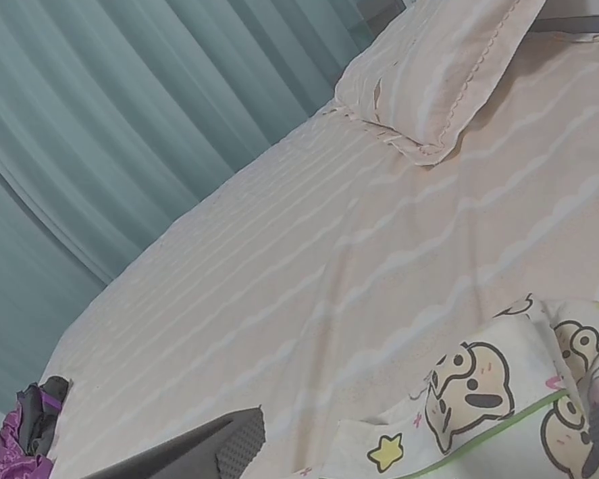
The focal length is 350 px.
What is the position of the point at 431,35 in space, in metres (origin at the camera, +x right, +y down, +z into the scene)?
(0.166, -0.289, 0.422)

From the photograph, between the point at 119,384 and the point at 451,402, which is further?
the point at 119,384

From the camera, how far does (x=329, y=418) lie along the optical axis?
22.9 cm

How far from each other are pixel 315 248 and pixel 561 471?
0.355m

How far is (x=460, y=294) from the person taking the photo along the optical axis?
22.5 centimetres

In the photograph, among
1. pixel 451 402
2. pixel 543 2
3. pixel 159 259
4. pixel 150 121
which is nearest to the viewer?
pixel 451 402

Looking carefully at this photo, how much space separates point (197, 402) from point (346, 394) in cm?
20.3

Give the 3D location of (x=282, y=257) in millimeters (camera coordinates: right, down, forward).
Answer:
(-23, 24, 469)

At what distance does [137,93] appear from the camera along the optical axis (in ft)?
4.608

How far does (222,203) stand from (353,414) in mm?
884

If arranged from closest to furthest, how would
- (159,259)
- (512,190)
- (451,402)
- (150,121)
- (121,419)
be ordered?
(451,402)
(512,190)
(121,419)
(159,259)
(150,121)

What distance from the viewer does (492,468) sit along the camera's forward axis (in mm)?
102

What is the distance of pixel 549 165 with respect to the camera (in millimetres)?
249

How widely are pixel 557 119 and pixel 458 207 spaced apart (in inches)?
6.07

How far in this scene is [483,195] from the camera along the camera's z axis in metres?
0.284

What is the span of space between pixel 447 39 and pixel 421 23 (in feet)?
0.814

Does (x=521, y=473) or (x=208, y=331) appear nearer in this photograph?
(x=521, y=473)

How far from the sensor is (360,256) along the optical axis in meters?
0.344

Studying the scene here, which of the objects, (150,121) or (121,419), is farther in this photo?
(150,121)

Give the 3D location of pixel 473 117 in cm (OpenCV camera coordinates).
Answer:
(21.9, -16.4, 40.2)

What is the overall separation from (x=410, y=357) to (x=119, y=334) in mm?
767

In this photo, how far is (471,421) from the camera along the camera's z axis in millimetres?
116

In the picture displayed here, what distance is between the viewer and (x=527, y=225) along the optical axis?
22.3 cm
